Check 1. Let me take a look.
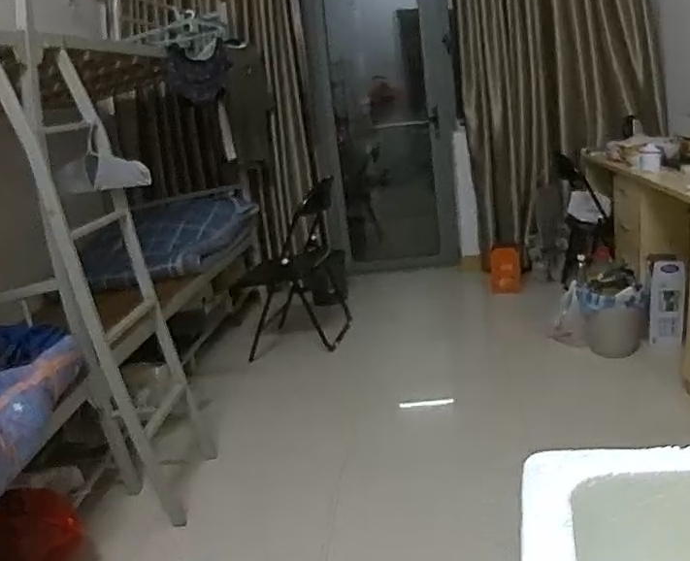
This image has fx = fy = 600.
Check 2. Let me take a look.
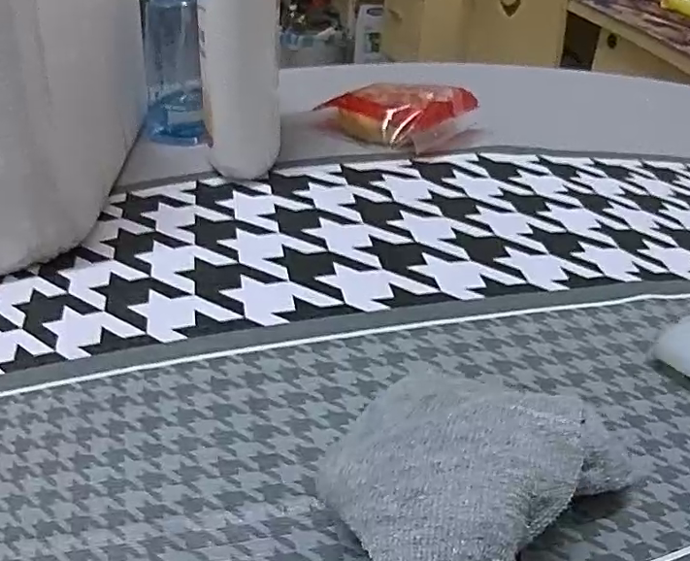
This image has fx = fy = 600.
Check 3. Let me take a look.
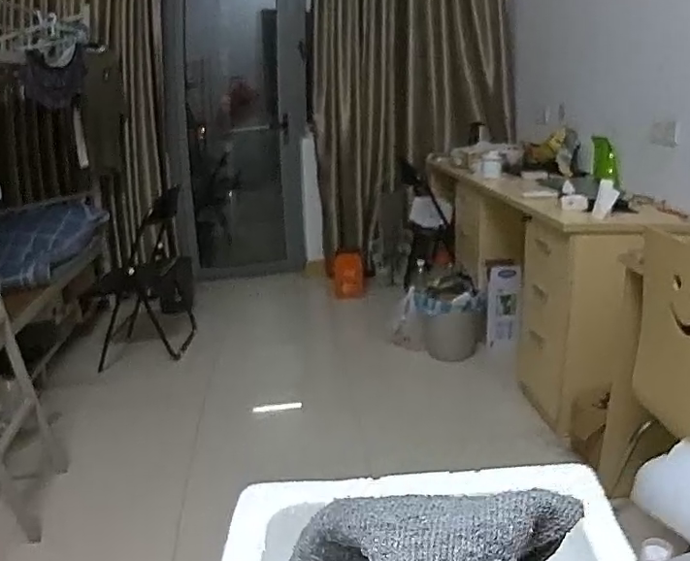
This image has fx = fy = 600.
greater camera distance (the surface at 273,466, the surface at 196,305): The surface at 196,305
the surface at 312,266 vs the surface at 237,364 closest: The surface at 237,364
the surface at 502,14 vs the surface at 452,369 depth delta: 0.96 metres
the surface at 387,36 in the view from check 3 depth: 3.40 metres
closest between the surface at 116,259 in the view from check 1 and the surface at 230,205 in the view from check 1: The surface at 116,259 in the view from check 1
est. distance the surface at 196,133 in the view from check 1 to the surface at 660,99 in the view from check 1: 2.81 metres
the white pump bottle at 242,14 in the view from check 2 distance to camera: 0.24 metres
